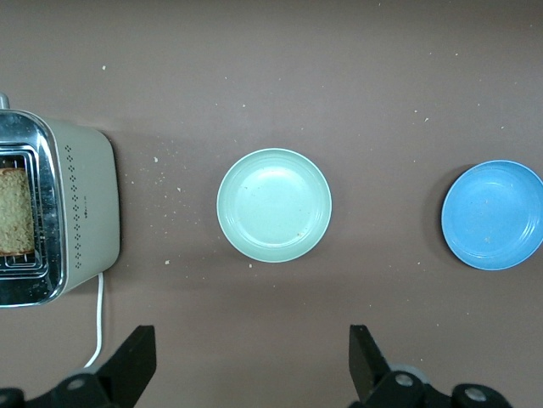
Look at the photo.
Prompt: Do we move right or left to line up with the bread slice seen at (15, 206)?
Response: left

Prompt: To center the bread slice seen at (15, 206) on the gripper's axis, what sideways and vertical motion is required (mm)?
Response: left 306mm; up 43mm

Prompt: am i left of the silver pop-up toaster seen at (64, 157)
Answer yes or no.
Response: no

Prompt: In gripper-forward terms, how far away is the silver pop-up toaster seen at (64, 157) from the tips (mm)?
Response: 266mm

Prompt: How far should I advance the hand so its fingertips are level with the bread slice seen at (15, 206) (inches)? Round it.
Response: 9in

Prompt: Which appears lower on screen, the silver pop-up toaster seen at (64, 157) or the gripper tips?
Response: the gripper tips

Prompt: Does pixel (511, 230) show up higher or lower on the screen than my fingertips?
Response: higher

